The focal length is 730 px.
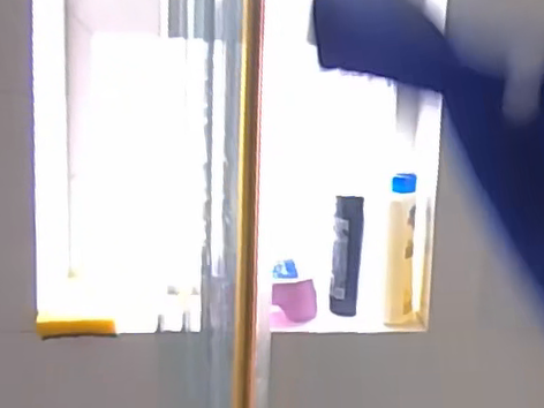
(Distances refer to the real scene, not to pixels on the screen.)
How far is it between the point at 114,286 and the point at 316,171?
373 mm

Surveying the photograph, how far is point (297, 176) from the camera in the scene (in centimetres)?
102.7

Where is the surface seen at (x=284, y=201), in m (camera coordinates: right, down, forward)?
(0.018, -0.005, 1.025)

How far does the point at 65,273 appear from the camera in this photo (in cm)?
109.4

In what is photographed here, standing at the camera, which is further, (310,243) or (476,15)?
(310,243)

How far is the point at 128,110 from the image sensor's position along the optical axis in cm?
113.5

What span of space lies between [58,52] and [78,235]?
10.41 inches

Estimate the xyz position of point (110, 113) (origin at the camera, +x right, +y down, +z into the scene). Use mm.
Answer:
(-239, -137, 1112)

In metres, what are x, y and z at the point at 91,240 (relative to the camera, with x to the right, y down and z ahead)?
(-0.265, 0.052, 1.119)

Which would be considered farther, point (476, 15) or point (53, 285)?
point (53, 285)

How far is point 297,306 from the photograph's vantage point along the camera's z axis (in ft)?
3.265

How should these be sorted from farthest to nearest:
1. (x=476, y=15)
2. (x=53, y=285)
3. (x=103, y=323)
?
(x=53, y=285), (x=103, y=323), (x=476, y=15)

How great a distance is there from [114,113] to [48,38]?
0.152 metres

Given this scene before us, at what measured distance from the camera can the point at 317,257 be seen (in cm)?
103.0

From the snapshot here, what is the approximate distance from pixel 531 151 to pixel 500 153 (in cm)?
1.1

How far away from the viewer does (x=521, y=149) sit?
242 mm

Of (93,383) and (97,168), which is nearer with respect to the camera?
(97,168)

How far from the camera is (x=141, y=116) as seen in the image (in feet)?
3.773

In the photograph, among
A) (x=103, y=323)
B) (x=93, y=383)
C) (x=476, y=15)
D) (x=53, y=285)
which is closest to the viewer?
(x=476, y=15)

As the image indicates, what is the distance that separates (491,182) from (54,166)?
88.7 cm

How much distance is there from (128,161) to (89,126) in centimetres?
8.9

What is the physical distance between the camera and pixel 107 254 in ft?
3.758

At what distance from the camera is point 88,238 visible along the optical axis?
1115 millimetres
